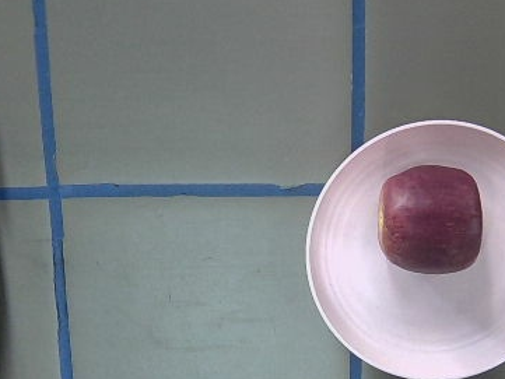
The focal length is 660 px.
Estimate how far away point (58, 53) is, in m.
0.499
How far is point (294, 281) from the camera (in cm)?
52.6
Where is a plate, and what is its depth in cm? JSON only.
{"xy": [421, 326], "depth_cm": 52.2}
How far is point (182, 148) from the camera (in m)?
0.510
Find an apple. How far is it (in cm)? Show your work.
Pixel: (430, 206)
Endpoints: (430, 165), (430, 273)
Apparent span = 273 - 165 = 108 px
Actual span ≈ 7.4 cm
Depth = focal length * actual span / apparent span = 660 * 7.4 / 108 = 45.2 cm
